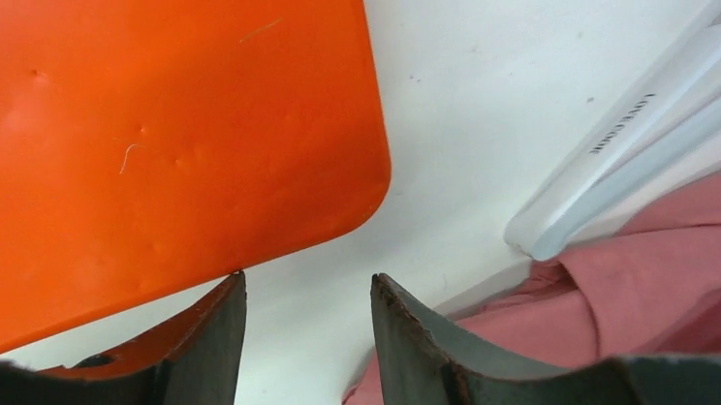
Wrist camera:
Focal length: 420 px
Do we move right or left to line up with the orange lid?
Left
Along the line the hand is pointing, how far ahead of the fingertips does the orange lid lie? (in inches) No need to be exact.
About 1 in
